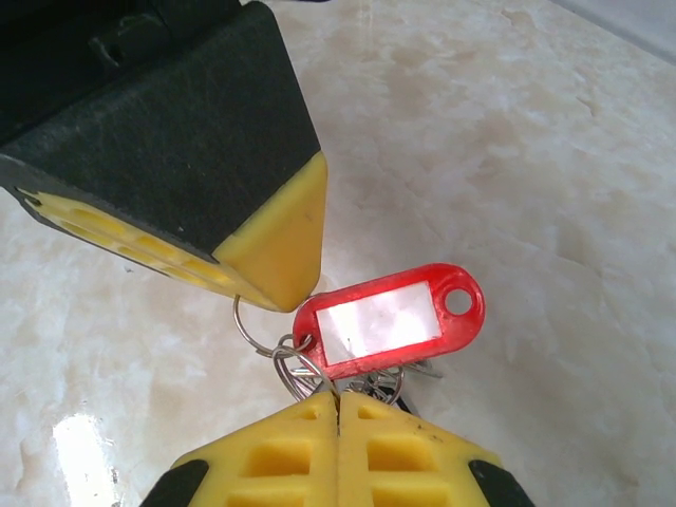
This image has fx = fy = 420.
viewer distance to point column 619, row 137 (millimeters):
355
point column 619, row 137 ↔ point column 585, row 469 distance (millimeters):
277
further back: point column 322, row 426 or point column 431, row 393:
point column 431, row 393
